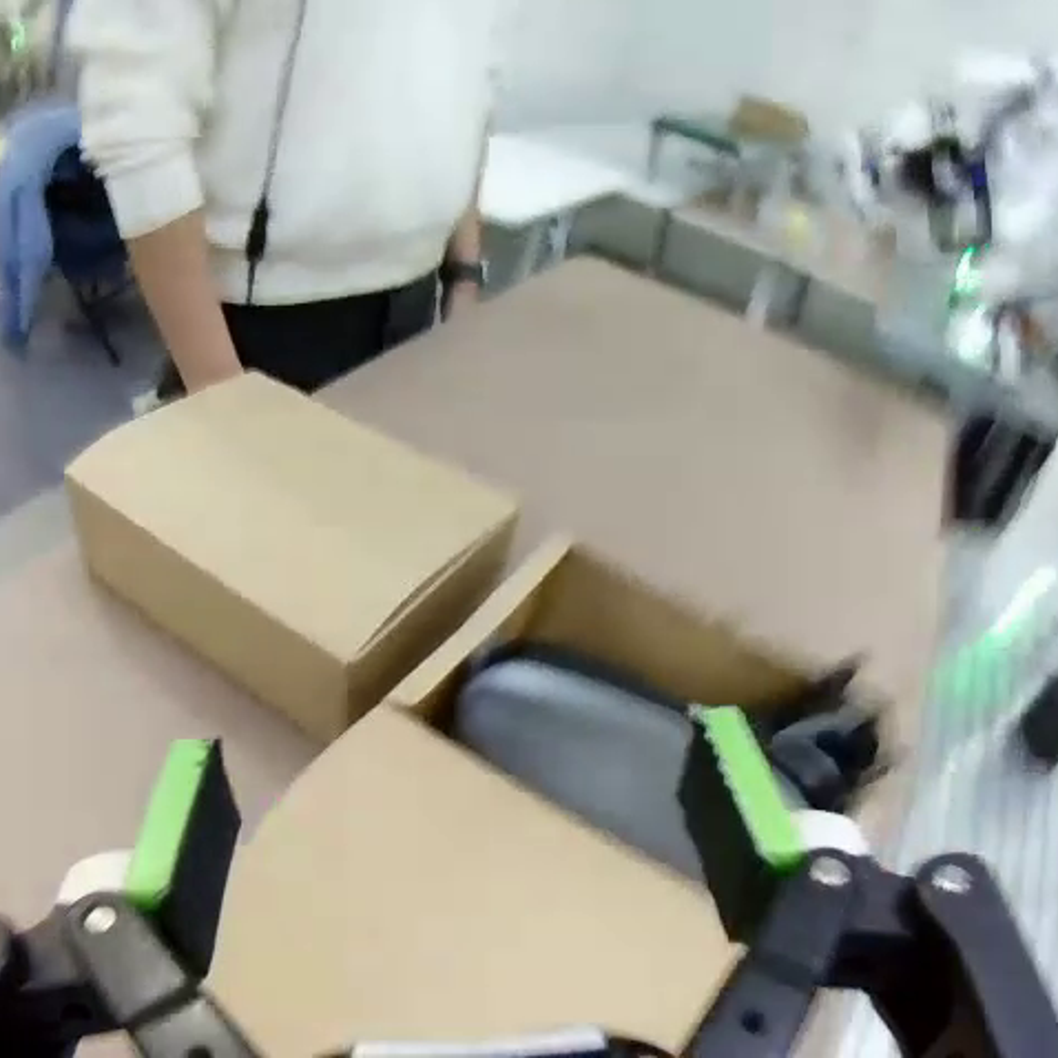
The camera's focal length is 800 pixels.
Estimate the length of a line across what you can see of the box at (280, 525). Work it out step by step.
Physical size ≈ 18.6 cm
Edge pixels: (193, 647), (355, 423)
Size in pixels = √((355 - 193)² + (647 - 423)²) = 276 px
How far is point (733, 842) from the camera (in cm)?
10.6
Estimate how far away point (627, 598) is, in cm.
49.4
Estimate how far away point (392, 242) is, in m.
0.797
